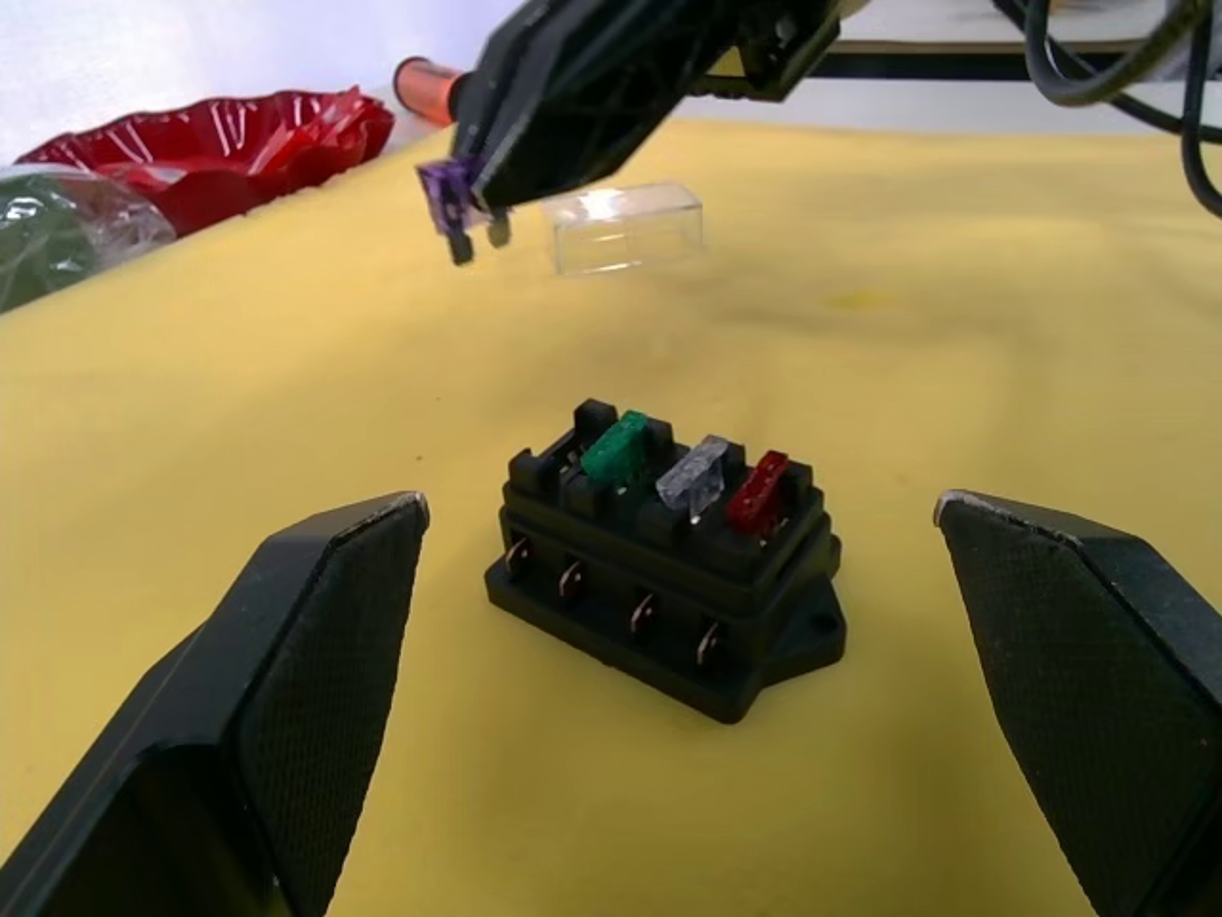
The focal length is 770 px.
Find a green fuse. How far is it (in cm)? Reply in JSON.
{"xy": [613, 459], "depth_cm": 15.1}
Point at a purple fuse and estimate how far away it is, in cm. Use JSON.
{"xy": [447, 180], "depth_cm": 14.1}
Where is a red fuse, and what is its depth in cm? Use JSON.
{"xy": [753, 507], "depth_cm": 13.5}
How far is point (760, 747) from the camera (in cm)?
13.4
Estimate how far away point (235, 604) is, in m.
0.069
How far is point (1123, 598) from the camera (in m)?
0.068
